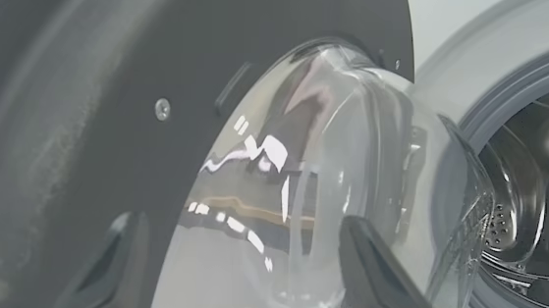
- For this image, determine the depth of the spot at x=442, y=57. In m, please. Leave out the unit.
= 0.480
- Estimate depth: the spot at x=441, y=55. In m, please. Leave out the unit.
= 0.476
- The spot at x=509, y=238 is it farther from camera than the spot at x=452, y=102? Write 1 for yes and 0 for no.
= 1
